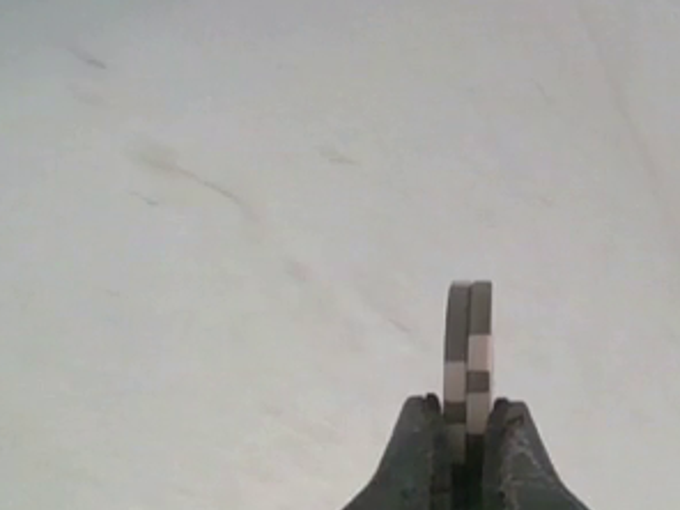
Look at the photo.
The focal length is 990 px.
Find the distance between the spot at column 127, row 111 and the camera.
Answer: 286 millimeters.
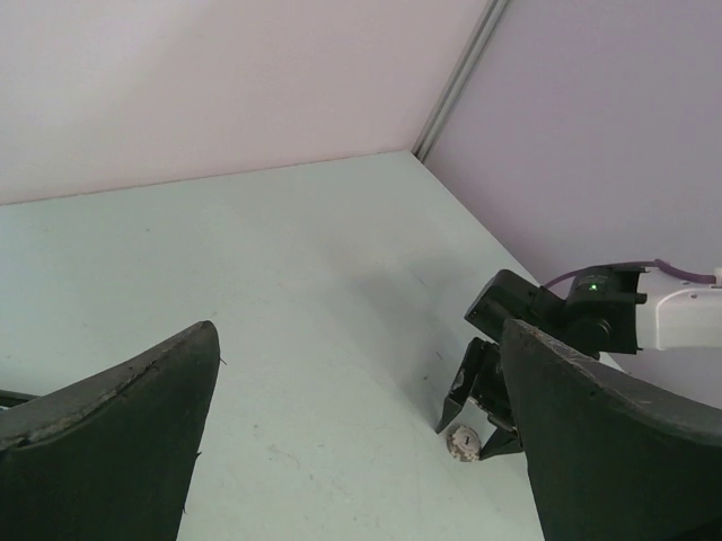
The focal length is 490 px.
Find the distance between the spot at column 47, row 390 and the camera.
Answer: 486 millimeters.
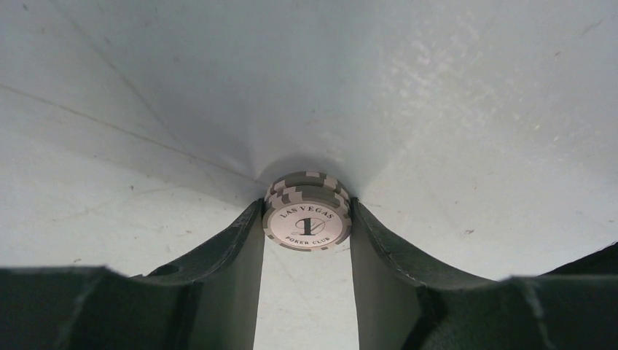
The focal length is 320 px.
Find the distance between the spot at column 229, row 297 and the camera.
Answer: 75 millimeters.
